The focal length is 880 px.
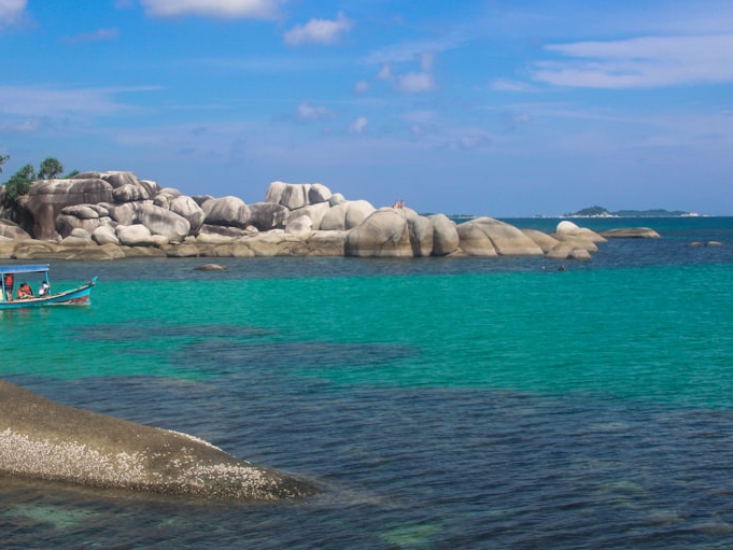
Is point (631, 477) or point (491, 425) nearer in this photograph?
point (631, 477)

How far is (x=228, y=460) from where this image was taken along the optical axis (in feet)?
38.1

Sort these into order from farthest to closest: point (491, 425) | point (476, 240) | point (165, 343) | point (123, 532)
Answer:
point (476, 240), point (165, 343), point (491, 425), point (123, 532)

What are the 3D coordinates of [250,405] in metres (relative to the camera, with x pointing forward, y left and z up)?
(17.32, 2.29, -2.57)

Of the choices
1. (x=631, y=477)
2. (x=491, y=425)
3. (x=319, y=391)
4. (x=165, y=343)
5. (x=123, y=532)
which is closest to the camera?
(x=123, y=532)

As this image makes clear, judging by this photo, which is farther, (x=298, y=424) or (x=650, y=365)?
(x=650, y=365)

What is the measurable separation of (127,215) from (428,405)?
6123 centimetres

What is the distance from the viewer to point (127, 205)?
74.7 meters

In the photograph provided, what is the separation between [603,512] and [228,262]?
187ft

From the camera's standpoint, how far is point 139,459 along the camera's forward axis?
37.6 feet

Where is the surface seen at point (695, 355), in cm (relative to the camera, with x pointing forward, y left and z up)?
(2353, -852, -210)

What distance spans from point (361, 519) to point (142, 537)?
2607 mm

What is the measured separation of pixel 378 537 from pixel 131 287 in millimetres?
38958

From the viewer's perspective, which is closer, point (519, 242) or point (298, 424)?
point (298, 424)

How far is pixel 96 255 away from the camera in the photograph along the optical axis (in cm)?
6818

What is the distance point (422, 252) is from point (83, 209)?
29050mm

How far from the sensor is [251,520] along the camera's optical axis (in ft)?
34.3

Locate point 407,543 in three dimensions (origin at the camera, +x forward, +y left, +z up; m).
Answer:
(9.96, -0.45, -3.01)

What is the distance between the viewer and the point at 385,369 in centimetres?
2174

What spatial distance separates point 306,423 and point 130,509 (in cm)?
534

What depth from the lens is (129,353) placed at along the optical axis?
24.6 metres

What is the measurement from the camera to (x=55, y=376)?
20971 millimetres

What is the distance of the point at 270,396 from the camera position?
59.7ft
